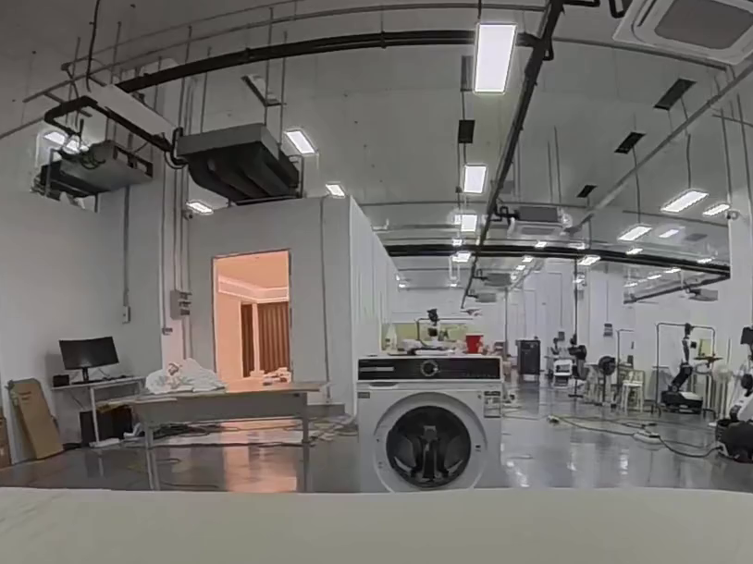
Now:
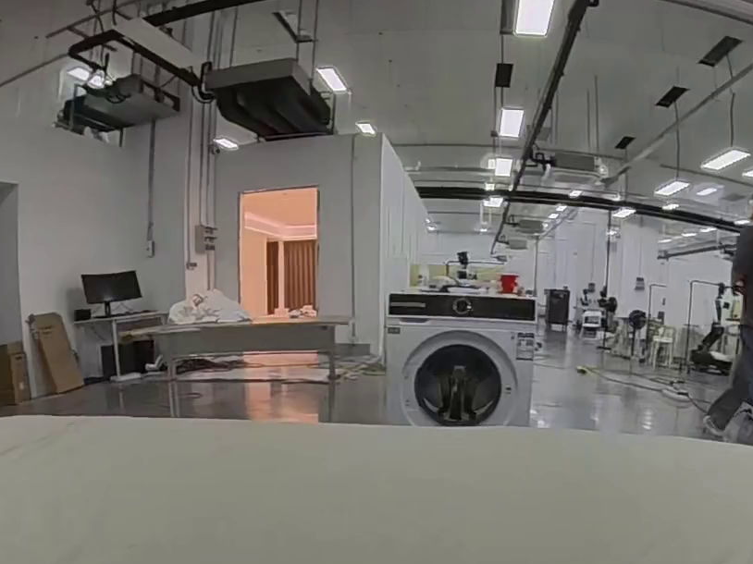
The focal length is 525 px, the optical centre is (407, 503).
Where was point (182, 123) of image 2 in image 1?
[156, 189]
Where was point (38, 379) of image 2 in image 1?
[18, 445]
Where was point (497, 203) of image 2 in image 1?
[465, 258]
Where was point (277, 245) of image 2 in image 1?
[251, 307]
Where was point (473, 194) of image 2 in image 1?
[441, 250]
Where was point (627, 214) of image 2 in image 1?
[592, 262]
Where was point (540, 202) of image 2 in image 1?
[507, 255]
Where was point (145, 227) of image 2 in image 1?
[121, 293]
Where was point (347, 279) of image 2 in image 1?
[320, 340]
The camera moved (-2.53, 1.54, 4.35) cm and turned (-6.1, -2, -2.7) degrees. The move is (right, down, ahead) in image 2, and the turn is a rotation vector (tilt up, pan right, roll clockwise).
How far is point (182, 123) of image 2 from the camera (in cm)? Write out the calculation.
Same point in image 1: (156, 189)
Lens distortion: too large to triangulate
Estimated depth ≈ 517.4 cm
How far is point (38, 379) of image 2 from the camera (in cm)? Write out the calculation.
Same point in image 1: (18, 445)
Lens distortion: too large to triangulate
Estimated depth ≈ 462.4 cm
